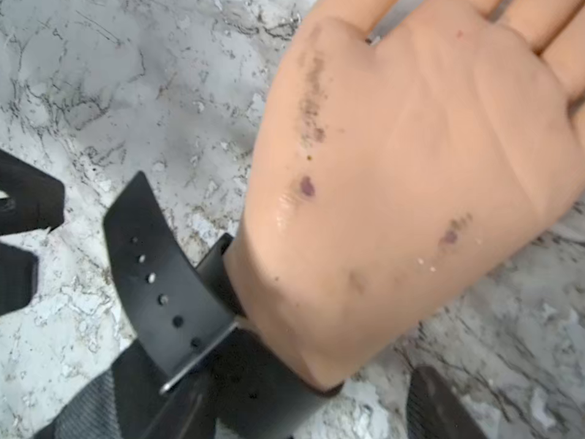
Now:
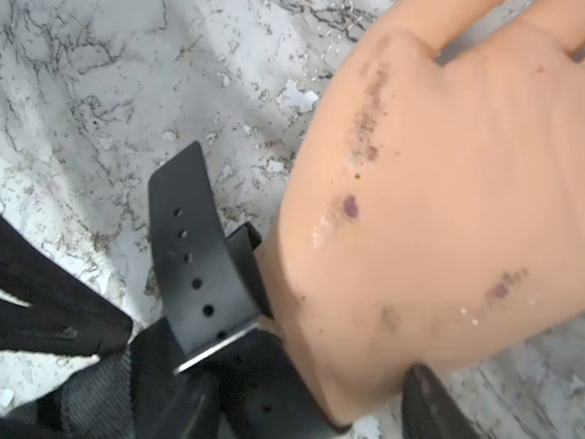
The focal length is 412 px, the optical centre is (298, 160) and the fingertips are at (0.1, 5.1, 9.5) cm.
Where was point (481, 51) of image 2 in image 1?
[405, 26]
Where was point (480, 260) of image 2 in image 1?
[429, 213]
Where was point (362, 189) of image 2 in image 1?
[315, 168]
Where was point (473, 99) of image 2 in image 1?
[403, 70]
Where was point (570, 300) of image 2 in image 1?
[513, 234]
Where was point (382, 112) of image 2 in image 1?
[323, 95]
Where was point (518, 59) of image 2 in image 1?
[439, 27]
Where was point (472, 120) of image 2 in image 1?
[405, 88]
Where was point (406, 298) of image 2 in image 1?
[368, 259]
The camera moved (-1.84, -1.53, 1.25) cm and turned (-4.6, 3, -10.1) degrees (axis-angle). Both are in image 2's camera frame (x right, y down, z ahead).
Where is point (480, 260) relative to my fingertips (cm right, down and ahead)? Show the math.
Match in image 1: (429, 213)
Lens distortion: small
Corrected for the turn = (429, 213) rotated by (4.6, -3, 10.1) degrees = (397, 199)
Parallax in x = 397 - 480 = -83 px
Pixels from centre = 397 - 298 = 99 px
Depth = (focal length * move right - pixels from centre * move ahead) / parallax = (412 * (-1.84) - 99 * 1.25) / (-83) = (-758.08 - 123.75) / (-83) = -881.83 / (-83) = 10.6 cm
Right of the camera ≈ 4.7 cm
Down from the camera ≈ 2.4 cm
Offset = (right, down, depth) - fingertips = (4.7, 2.4, 10.6) - (0.1, 5.1, 9.5) = (4.6, -2.7, 1.1) cm
Between the fingers? no
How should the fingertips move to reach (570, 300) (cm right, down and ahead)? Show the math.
Match in image 1: (513, 234)
Lens distortion: small
Corrected for the turn = (513, 234) rotated by (4.6, -3, 10.1) degrees = (471, 232)
Parallax in x = 471 - 570 = -99 px
Pixels from centre = 471 - 298 = 173 px
Depth = (focal length * move right - pixels from centre * move ahead) / parallax = (412 * (-1.84) - 173 * 1.25) / (-99) = (-758.08 - 216.25) / (-99) = -974.33 / (-99) = 9.8 cm
Right of the camera ≈ 6.5 cm
Down from the camera ≈ 3.1 cm
Offset = (right, down, depth) - fingertips = (6.5, 3.1, 9.8) - (0.1, 5.1, 9.5) = (6.4, -2.0, 0.3) cm
Between the fingers? no
